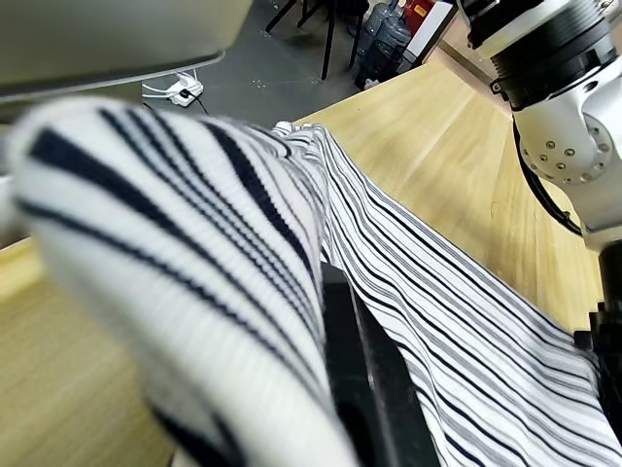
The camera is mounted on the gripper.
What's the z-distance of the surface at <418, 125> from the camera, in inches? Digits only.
14.6
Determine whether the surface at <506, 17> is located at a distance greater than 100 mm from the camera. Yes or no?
Yes.
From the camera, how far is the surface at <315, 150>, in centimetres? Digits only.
20.5
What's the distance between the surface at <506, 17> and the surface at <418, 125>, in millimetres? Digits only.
207
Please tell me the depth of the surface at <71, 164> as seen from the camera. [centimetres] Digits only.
7.8
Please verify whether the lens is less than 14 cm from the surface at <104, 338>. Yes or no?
Yes.
